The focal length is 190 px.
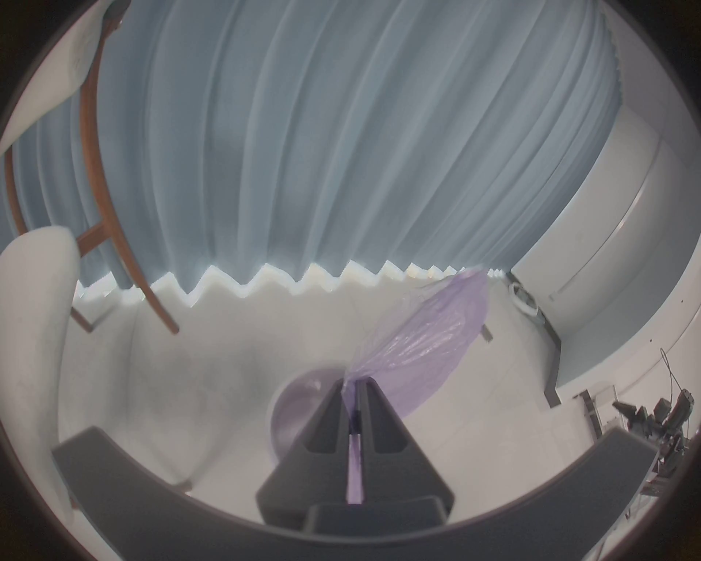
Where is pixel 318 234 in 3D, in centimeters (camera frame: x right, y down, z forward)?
(-10.5, -15.1, 60.2)

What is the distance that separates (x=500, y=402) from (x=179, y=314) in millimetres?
1364

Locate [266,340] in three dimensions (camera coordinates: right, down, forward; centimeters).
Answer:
(-25.5, 17.9, 53.2)

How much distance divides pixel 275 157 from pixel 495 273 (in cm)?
202.6

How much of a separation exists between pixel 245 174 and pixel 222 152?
78mm

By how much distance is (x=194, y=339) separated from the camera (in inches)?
17.24

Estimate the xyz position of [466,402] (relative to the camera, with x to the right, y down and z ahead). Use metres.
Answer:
(0.488, 0.510, 0.630)

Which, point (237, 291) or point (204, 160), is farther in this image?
point (237, 291)

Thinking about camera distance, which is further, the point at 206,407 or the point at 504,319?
the point at 504,319

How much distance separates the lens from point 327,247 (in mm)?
683

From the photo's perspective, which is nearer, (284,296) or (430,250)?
(284,296)

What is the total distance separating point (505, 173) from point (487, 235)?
0.435 meters

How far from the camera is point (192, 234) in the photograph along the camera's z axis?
41.1 centimetres

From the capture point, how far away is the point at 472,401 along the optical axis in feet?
2.103

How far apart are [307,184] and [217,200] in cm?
23.7

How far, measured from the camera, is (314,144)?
1.260 feet

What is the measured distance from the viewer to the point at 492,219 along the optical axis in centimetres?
88.9

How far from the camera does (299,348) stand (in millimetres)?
558

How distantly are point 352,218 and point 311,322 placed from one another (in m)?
0.372

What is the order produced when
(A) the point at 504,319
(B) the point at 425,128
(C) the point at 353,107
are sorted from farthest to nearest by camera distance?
1. (A) the point at 504,319
2. (B) the point at 425,128
3. (C) the point at 353,107

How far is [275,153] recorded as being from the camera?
0.383 meters

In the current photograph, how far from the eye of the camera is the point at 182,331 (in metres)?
0.431

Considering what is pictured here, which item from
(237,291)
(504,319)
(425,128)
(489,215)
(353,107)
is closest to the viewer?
(353,107)
